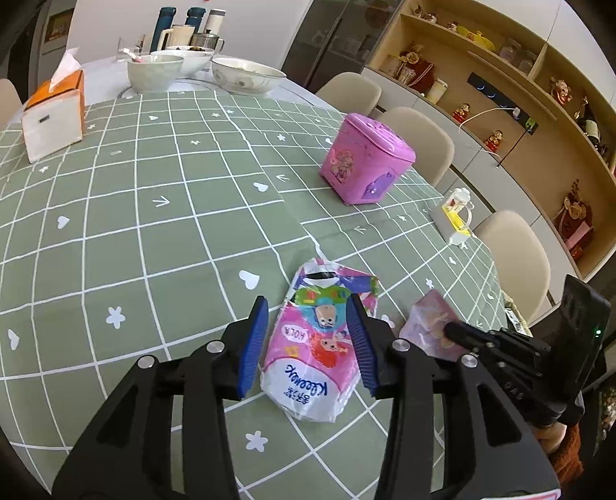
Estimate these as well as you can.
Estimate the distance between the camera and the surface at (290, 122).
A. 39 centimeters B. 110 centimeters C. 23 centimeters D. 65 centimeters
A.
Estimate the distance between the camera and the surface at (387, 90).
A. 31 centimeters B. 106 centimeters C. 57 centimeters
B.
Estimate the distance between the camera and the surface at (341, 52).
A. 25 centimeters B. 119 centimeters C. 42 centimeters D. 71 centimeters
B.
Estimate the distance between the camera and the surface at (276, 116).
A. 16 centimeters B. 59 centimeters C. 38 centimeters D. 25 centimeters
C.
